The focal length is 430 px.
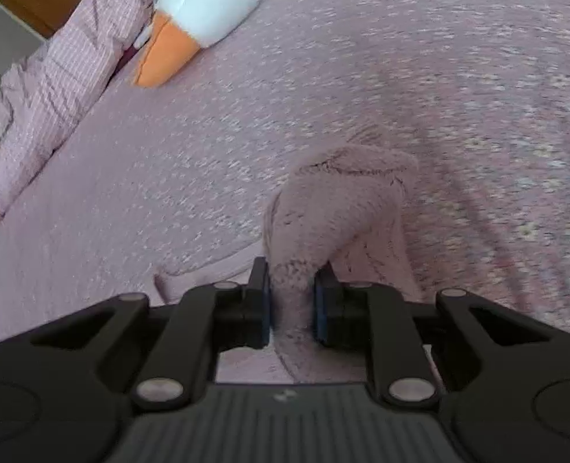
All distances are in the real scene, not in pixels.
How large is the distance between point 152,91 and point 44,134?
1.120ft

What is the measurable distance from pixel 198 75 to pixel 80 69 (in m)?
0.380

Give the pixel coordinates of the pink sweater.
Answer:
[338, 199]

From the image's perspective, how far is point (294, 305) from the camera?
12.0 centimetres

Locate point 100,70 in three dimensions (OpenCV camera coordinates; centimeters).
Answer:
(-36.6, -30.6, 74.8)

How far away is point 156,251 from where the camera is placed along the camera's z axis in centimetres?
42.1

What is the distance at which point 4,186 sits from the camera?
32.15 inches

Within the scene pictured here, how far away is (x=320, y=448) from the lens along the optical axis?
51mm

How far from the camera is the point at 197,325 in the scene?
0.273 feet

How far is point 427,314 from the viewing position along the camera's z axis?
92 millimetres

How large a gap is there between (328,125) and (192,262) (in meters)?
0.168

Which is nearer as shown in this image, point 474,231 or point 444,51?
point 474,231

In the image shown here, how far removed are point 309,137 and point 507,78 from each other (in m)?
0.166

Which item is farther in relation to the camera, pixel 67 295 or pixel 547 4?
pixel 67 295

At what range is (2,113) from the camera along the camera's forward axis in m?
1.072

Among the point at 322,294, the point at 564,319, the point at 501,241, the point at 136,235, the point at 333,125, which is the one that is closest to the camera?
the point at 322,294

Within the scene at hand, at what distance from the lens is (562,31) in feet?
0.748

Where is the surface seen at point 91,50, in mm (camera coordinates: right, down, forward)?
(-382, -342, 726)
